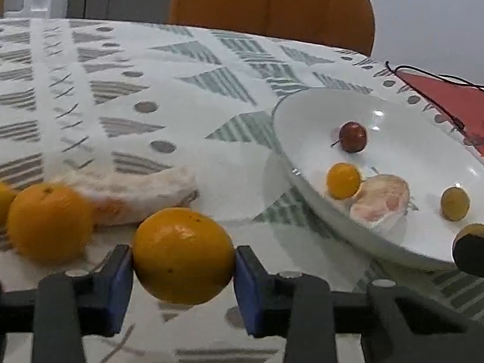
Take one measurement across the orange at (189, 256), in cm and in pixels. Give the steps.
Actual span ≈ 3.3 cm
Opposite edges: (132, 256), (233, 256)
Span in pixels = 233 - 132 = 101 px
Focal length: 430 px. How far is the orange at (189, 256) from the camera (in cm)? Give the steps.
Distance from the camera = focal length · actual span / span in pixels = 430 · 3.3 / 101 = 14.0 cm
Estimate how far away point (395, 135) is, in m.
0.353
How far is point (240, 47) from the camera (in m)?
0.504
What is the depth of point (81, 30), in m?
0.462
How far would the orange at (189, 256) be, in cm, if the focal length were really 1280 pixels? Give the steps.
Distance from the camera = focal length · actual span / span in pixels = 1280 · 3.3 / 101 = 41.8 cm
